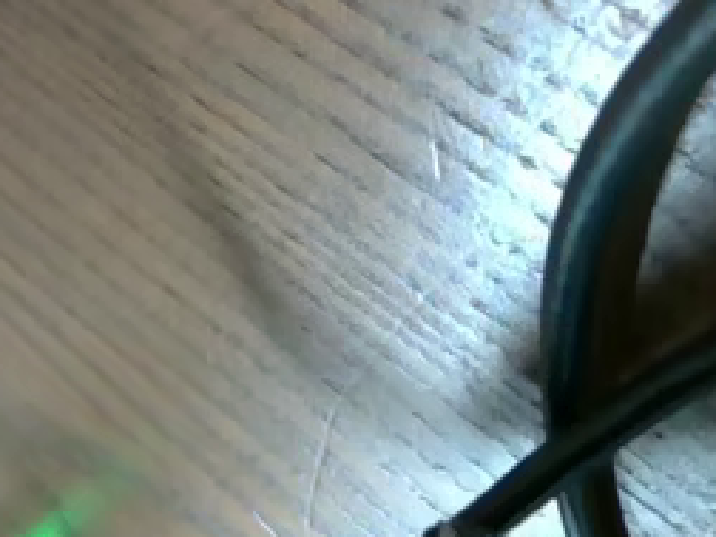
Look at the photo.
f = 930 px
Given pixel <294, 211> and pixel <35, 438>, the farther one from the lens is pixel <35, 438>.
Given pixel <171, 376> and pixel <478, 407>, the farther one from the lens is pixel <171, 376>.
Given pixel <157, 123> and pixel <510, 177>, the farther one from the lens is pixel <157, 123>.
